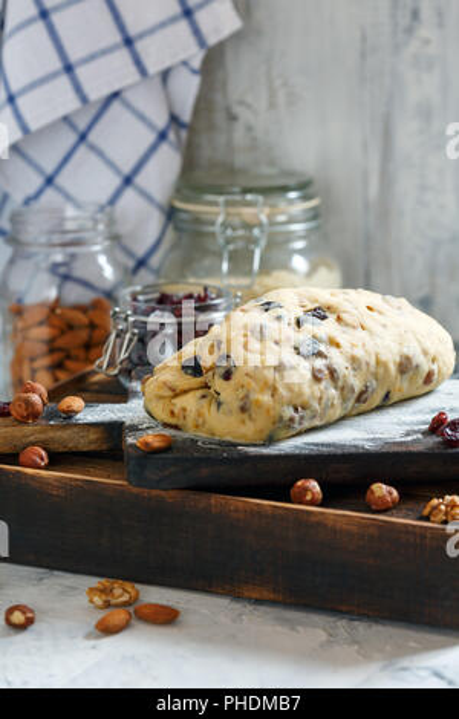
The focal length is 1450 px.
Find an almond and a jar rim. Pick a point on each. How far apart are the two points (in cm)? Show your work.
Almond: pixel (156, 614), depth: about 75.3 cm
Jar rim: pixel (61, 225), depth: about 102.6 cm
Gap across the image: about 24.1 cm
Depth gap = 102.6 - 75.3 = 27.3 cm
Distance = sqrt(gap across the image^2 + depth gap^2) = sqrt(24.1^2 + 27.3^2) = 36.4 cm
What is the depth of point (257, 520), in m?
0.755
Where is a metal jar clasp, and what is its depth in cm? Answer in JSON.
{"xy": [118, 343], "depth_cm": 91.9}
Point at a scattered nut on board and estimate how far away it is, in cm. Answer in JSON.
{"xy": [112, 594], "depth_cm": 76.7}
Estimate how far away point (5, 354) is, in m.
1.026
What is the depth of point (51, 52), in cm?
99.1
